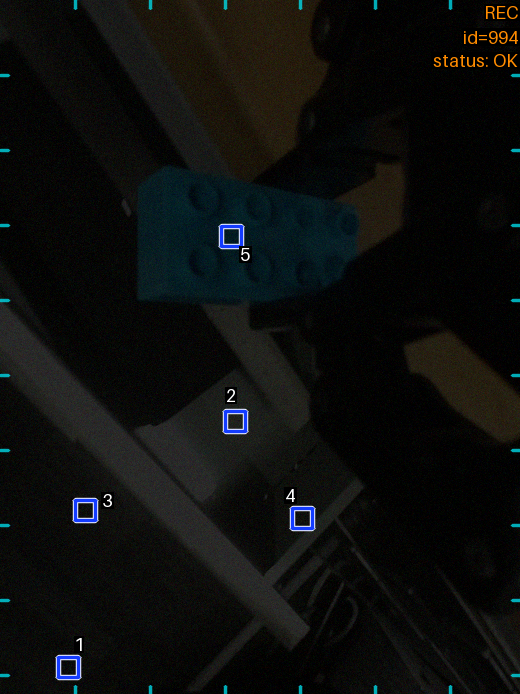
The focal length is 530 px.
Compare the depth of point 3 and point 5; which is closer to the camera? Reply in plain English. Looking at point 3 and point 5, the camera sits closer to point 5.
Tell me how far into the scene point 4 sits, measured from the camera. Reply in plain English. Point 4 sits 35.5 cm from the camera.
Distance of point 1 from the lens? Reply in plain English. The image puts point 1 at a depth of 124.3 cm.
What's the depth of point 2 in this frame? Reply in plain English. The depth of point 2 is 36.6 cm.
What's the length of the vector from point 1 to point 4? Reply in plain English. A straight line from point 1 to point 4 would be 119.1 cm long.
